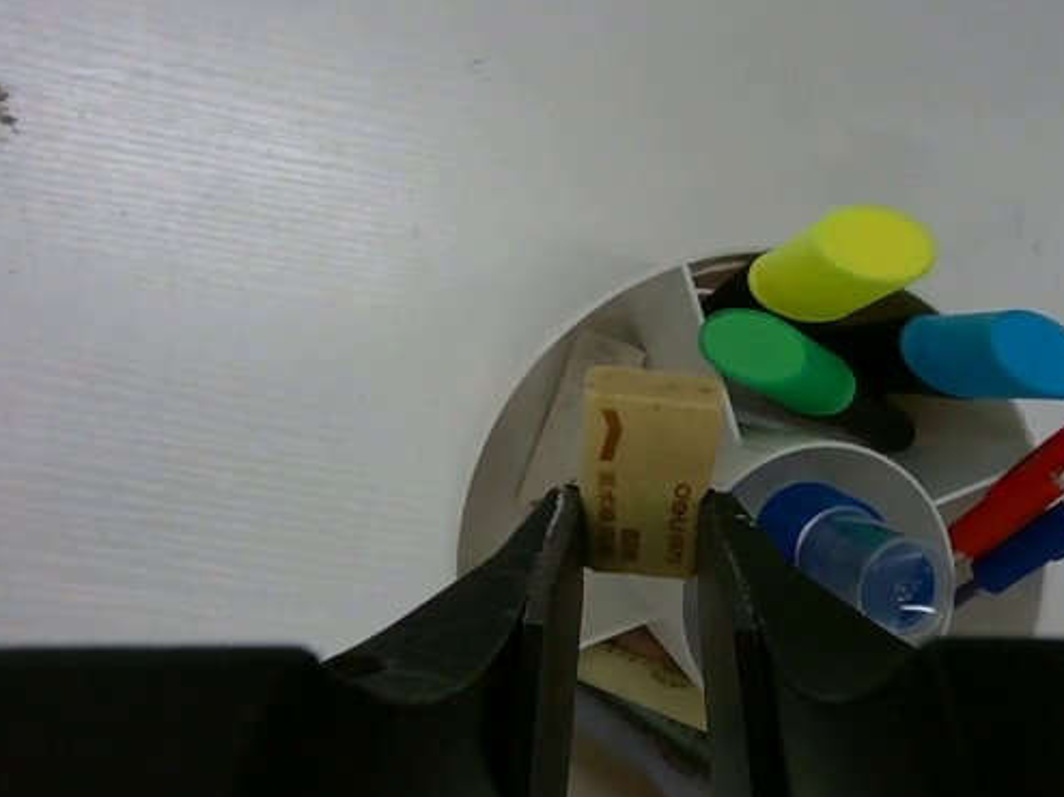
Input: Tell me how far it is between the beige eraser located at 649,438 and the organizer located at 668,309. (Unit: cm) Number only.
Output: 6.5
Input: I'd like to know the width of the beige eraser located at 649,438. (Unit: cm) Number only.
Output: 2.1
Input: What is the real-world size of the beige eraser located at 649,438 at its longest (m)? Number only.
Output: 0.034
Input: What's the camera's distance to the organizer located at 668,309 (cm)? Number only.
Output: 19.3
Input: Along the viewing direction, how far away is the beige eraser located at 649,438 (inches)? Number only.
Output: 5.3
